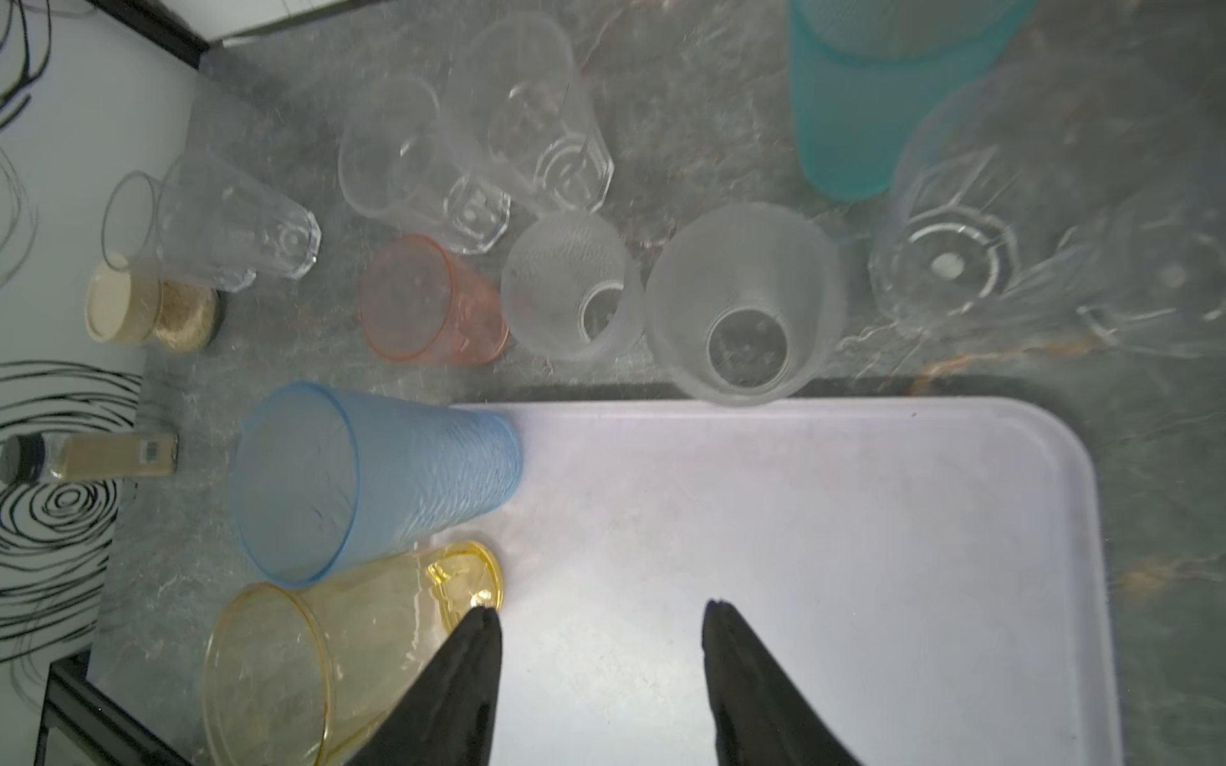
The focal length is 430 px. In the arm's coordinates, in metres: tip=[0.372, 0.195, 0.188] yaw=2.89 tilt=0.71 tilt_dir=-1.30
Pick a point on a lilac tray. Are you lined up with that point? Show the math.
Lilac tray: at (828, 531)
Where the gripper would land if lowered vertically: (710, 509)
Gap right in the picture ≈ 0.062 m
Gap up in the picture ≈ -0.008 m
Picture right, in the arm's axes = (cos(yaw), sin(yaw)) = (cos(2.89), sin(2.89)) = (-0.969, 0.249)
Picture up, in the arm's axes = (-sin(yaw), cos(yaw)) = (-0.249, -0.969)
Move = gap right · picture right + gap up · picture up = 0.062 · (-0.969, 0.249) + (-0.008) · (-0.249, -0.969) = (-0.058, 0.023) m
Target = tip + move = (0.372, 0.195) + (-0.058, 0.023) = (0.314, 0.218) m
Length of the move = √((-0.058)² + 0.023²) = 0.062 m
Lined up (within 0.02 m)? 0.062 ≥ 0.02, so no
